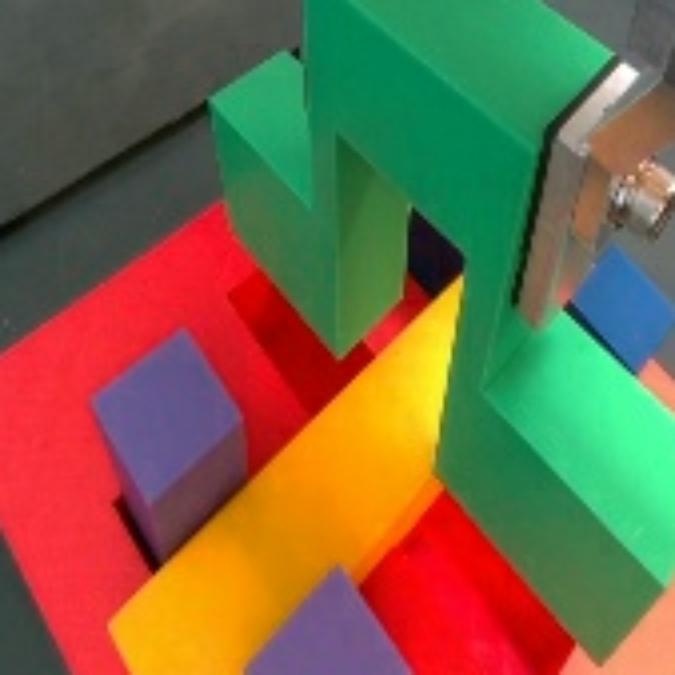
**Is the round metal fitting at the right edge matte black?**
No, it's shiny silver.

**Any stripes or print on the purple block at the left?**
No, its faces are plain purple with no markings.

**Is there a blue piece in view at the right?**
Yes, a blue piece is partly visible behind the green one.

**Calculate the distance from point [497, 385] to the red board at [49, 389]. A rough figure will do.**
17 centimeters

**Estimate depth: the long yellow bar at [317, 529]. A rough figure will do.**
19 centimeters

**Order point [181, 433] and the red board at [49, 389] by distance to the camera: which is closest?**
point [181, 433]

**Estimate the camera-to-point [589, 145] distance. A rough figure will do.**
10 centimeters

